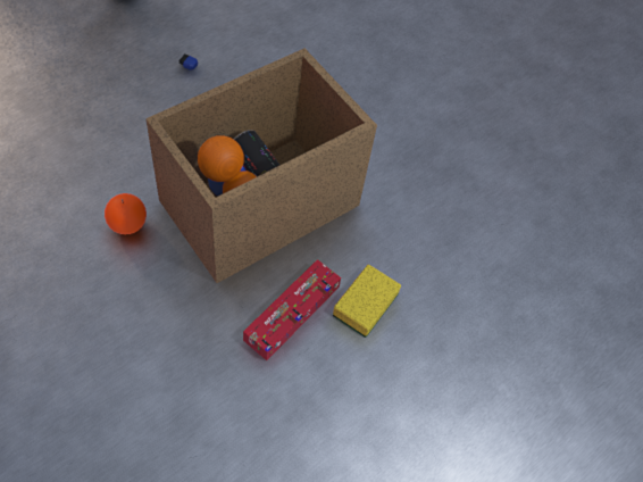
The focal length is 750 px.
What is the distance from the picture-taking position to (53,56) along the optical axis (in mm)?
1502

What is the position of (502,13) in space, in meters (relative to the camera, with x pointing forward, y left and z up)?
(1.681, -0.401, 0.505)

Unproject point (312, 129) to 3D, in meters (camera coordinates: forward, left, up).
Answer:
(1.348, 0.016, 0.201)

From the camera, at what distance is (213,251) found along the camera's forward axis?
1181mm

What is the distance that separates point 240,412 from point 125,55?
31.17 inches

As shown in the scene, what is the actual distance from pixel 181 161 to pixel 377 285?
0.38 meters

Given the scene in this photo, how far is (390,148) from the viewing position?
1446 mm

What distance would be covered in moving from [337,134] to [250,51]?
1.280 ft

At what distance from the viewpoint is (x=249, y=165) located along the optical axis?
4.089 ft

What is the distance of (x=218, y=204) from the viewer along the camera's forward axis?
1.08 meters

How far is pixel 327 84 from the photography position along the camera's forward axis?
1.23m

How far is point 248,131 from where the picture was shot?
1263mm

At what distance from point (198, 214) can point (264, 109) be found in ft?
0.83

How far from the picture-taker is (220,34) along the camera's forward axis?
1.57 metres

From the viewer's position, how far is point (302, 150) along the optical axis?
142.1cm

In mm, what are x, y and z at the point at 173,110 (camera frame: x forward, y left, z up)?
(1164, 232, 203)
